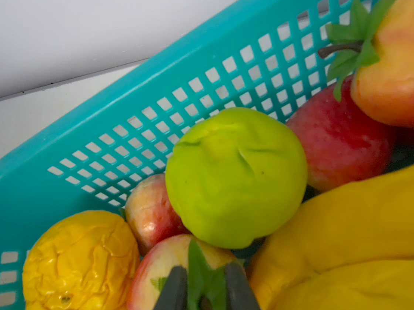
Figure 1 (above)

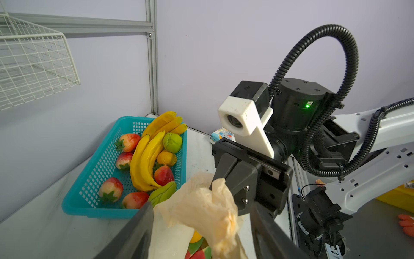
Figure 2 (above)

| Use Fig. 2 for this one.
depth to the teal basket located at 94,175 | 39.7cm |
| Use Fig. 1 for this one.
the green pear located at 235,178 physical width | 7.0cm |
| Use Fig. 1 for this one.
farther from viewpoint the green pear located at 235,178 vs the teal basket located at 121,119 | the teal basket |
